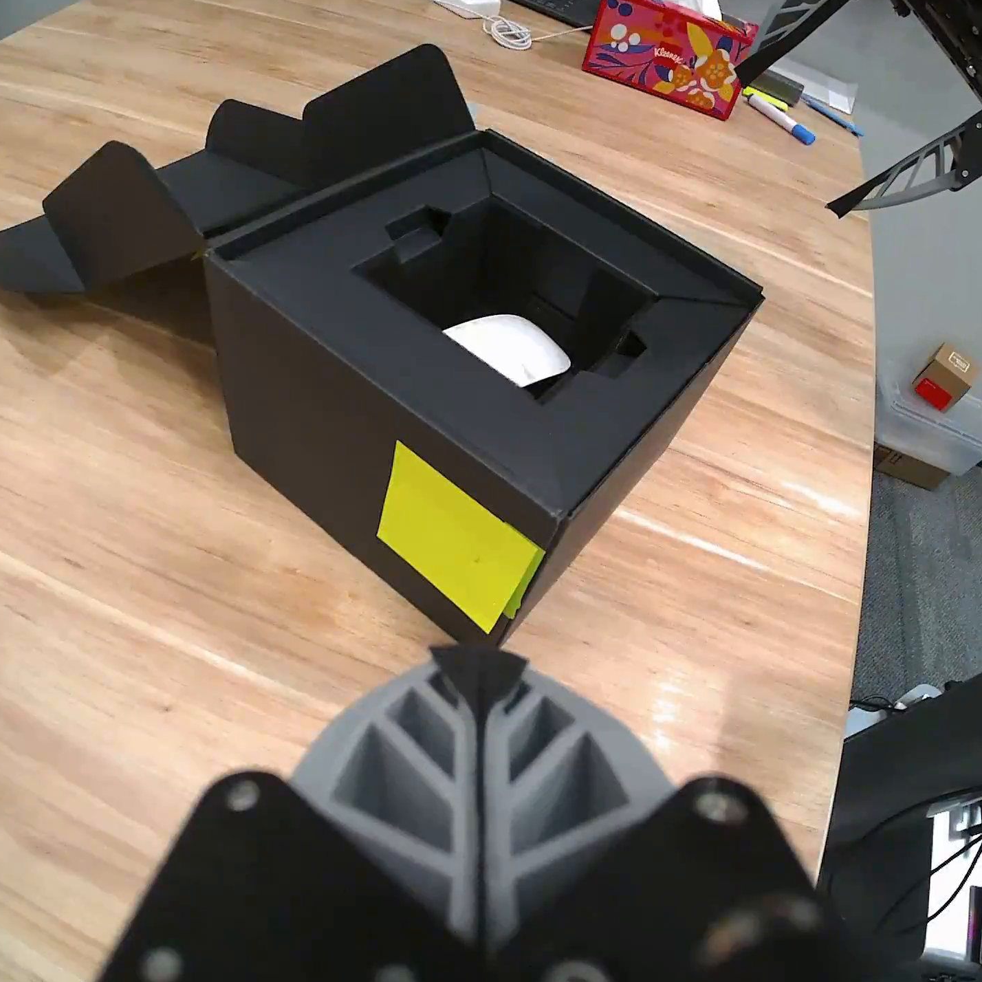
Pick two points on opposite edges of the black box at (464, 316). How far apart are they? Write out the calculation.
Real span ~ 26.5 cm
Edges: (303, 509), (578, 180)
Span in the image = sqrt((578 - 303)**2 + (509 - 180)**2) = 429 px
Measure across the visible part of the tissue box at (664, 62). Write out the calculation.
Real span ~ 12.0 cm
Edges: (654, 93), (684, 8)
Span in the image = sqrt((684 - 654)**2 + (93 - 8)**2) = 90 px
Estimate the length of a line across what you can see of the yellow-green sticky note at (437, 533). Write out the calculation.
Real span ~ 8.4 cm
Edges: (385, 494), (522, 597)
Span in the image = sqrt((522 - 385)**2 + (597 - 494)**2) = 171 px
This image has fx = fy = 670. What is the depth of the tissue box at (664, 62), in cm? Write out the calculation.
Depth = focal length * real span / span in the image = 670 * 12.0 / 90 = 89.3 cm
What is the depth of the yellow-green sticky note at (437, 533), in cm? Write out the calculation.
Depth = focal length * real span / span in the image = 670 * 8.4 / 171 = 32.9 cm
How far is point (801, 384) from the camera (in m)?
0.584
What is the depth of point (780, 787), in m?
0.364
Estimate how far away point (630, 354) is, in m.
0.355
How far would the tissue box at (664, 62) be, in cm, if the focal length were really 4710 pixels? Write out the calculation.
Depth = focal length * real span / span in the image = 4710 * 12.0 / 90 = 628.0 cm
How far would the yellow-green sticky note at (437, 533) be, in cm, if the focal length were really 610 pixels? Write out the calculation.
Depth = focal length * real span / span in the image = 610 * 8.4 / 171 = 30.0 cm
